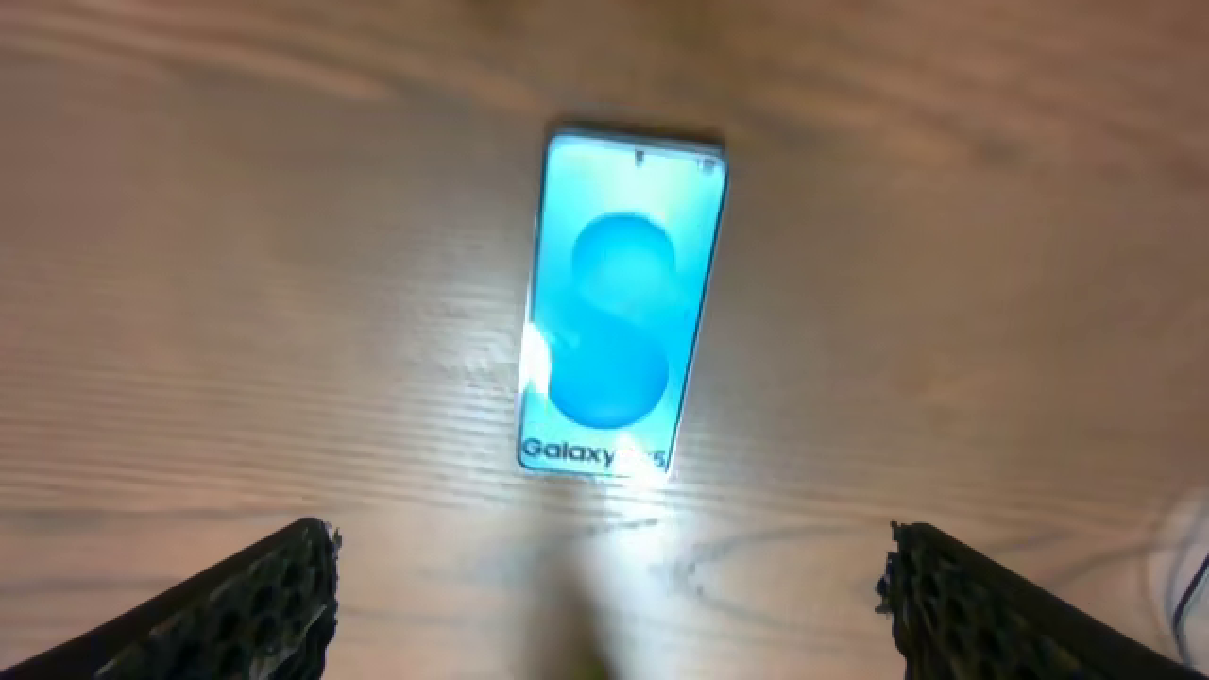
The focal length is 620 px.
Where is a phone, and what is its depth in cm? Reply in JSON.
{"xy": [631, 186], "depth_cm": 22.5}
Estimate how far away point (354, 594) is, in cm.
30.7
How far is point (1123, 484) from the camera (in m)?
0.312
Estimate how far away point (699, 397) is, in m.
0.274
